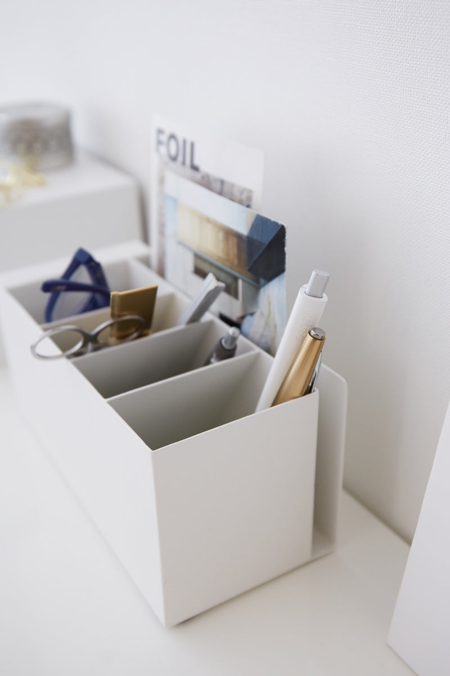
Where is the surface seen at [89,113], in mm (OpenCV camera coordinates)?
(-168, -277, 833)

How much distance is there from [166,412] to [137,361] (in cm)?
7

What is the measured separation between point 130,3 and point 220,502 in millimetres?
499

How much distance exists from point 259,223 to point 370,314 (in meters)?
0.10

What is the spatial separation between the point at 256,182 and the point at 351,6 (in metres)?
0.13

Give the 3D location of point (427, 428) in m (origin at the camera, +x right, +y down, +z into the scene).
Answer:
(0.13, 0.06, 0.44)

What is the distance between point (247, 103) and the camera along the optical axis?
53 cm

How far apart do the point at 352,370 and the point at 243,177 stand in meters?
0.16

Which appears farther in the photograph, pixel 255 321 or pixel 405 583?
pixel 255 321

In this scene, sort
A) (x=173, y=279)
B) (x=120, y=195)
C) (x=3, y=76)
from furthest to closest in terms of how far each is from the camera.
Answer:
1. (x=3, y=76)
2. (x=120, y=195)
3. (x=173, y=279)

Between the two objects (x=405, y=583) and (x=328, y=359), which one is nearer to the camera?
(x=405, y=583)

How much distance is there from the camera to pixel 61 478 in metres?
0.55

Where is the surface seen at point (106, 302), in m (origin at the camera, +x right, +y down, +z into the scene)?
(-0.10, -0.03, 0.57)

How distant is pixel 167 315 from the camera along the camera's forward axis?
0.58m

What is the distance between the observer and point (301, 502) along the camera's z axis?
0.44 metres

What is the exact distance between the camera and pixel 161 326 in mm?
591

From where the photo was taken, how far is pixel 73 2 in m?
0.77

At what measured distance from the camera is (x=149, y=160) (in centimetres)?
72

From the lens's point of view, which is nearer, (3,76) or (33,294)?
(33,294)

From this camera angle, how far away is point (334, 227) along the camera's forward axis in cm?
47

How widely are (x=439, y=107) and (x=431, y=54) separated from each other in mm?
27

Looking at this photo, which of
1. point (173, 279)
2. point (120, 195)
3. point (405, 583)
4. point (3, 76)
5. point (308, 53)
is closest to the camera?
point (405, 583)

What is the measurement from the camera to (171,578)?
40 centimetres
